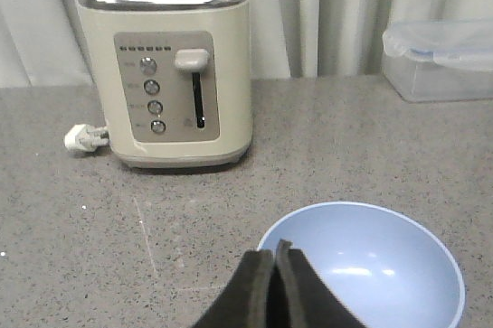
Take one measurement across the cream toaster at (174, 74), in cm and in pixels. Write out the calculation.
True span ≈ 14.3 cm
Opposite edges: (93, 74), (250, 74)
Span in pixels = 250 - 93 = 157 px
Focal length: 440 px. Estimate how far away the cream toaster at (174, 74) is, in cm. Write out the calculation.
Distance from the camera = focal length × true span / span in pixels = 440 × 14.3 / 157 = 40.1 cm
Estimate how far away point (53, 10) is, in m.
0.593
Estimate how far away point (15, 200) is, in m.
0.435
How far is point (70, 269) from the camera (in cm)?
36.3
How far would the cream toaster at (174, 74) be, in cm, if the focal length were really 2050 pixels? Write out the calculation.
Distance from the camera = focal length × true span / span in pixels = 2050 × 14.3 / 157 = 186.7 cm
